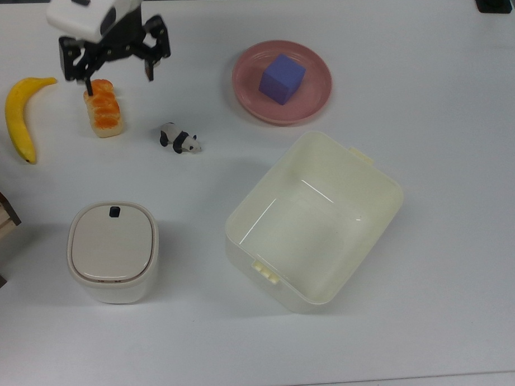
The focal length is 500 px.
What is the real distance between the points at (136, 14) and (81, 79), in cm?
13.5
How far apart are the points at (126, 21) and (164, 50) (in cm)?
11.0
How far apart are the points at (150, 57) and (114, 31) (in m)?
0.105
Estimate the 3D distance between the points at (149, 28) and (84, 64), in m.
0.105
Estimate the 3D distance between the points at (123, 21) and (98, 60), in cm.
8.4
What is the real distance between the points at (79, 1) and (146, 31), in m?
0.142
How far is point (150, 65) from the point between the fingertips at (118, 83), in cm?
5.9
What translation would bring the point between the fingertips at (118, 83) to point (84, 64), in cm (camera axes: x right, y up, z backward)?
-4.0, 1.6, 4.9
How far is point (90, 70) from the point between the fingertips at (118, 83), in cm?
6.8
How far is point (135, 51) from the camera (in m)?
0.671
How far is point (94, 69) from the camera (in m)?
0.673
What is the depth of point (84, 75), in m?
0.681
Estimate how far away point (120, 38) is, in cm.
61.3
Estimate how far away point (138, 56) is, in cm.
68.3
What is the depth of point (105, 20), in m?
0.541
